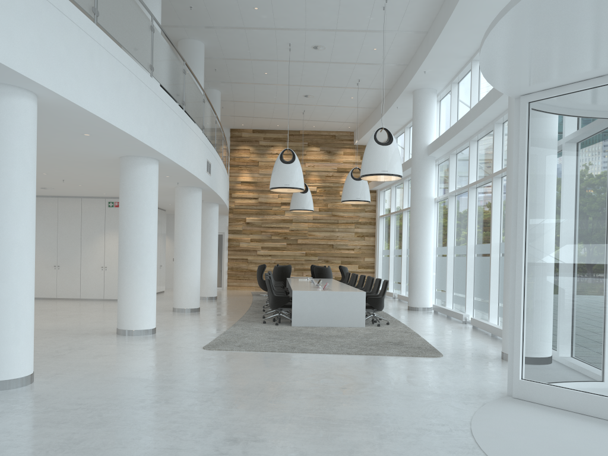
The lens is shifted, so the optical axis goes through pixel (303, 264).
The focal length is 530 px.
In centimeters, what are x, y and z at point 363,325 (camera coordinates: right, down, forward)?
(122, 125, 1076)

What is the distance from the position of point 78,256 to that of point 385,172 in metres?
9.99

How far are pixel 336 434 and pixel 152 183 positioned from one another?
6419 millimetres

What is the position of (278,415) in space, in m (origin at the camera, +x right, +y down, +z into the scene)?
(-0.23, 1.35, 4.70)

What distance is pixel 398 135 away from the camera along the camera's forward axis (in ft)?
64.9

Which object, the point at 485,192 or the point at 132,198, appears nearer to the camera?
the point at 132,198

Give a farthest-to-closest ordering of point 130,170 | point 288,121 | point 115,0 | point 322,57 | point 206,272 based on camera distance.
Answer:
point 288,121, point 206,272, point 322,57, point 130,170, point 115,0

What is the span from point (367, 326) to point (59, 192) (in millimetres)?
9576

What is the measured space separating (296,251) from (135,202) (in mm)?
13189

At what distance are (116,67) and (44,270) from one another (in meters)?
10.6

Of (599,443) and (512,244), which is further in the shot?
(512,244)

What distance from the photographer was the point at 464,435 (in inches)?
168

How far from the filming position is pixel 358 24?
467 inches

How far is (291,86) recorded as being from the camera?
16.3 meters

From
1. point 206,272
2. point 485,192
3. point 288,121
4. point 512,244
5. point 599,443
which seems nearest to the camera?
point 599,443

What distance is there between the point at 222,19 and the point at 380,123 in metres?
7.94

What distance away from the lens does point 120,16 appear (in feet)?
23.5

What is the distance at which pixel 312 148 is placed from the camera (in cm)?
2191

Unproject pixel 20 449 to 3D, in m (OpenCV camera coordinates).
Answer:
(-2.03, 1.32, 3.77)

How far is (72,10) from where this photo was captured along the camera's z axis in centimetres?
585

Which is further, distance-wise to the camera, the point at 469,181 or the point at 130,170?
the point at 469,181

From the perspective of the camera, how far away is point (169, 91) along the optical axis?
9.31 m

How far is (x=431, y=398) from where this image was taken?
538 cm
